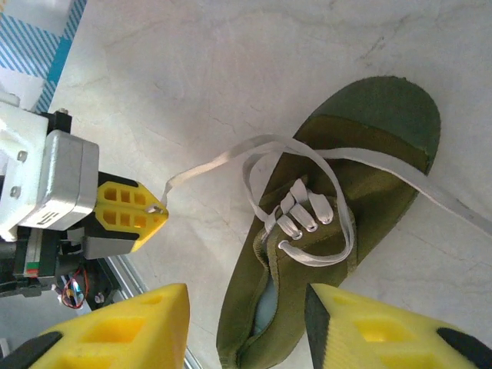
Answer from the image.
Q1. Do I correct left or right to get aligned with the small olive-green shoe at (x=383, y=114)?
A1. Right.

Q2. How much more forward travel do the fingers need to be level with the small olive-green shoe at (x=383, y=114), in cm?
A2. Around 13.4 cm.

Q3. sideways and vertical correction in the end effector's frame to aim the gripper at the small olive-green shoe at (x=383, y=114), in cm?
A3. 9.2 cm to the right / 2.6 cm up.

